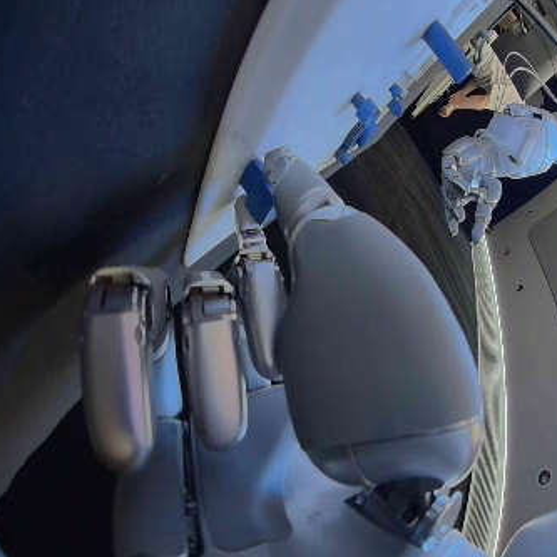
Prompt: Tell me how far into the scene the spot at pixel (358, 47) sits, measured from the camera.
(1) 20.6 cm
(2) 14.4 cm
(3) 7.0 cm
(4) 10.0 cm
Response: (3) 7.0 cm

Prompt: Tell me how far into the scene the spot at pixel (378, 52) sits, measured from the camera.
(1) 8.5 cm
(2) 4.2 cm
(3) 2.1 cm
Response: (1) 8.5 cm

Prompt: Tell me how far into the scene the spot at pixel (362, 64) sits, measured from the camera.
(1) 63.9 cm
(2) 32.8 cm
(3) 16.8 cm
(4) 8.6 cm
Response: (4) 8.6 cm

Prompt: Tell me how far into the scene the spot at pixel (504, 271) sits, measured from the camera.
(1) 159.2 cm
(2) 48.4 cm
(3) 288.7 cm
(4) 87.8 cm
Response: (1) 159.2 cm

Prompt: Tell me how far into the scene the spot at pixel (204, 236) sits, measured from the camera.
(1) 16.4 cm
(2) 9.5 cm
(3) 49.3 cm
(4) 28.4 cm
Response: (1) 16.4 cm

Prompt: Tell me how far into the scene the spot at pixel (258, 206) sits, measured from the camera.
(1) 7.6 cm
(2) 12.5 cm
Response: (2) 12.5 cm

